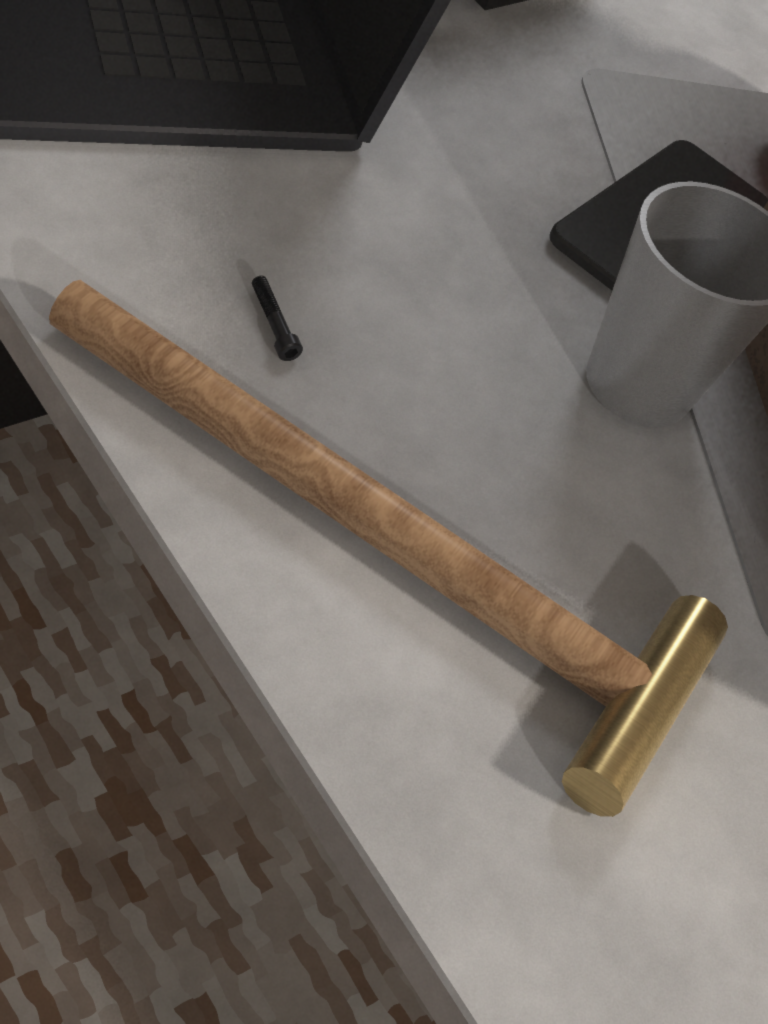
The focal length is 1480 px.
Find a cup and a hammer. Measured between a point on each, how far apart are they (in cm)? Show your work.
Cup: pixel (674, 316), depth ≈ 67.0 cm
Hammer: pixel (430, 554), depth ≈ 62.6 cm
Gap across the image ≈ 15.5 cm
Depth gap = 67.0 - 62.6 = 4.4 cm
Distance = sqrt(gap across the image^2 + depth gap^2) = sqrt(15.5^2 + 4.4^2) = 16.1 cm
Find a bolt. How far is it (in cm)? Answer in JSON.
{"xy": [277, 321], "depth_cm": 70.3}
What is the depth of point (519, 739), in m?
0.608
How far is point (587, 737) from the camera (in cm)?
59.9
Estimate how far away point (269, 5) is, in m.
0.850
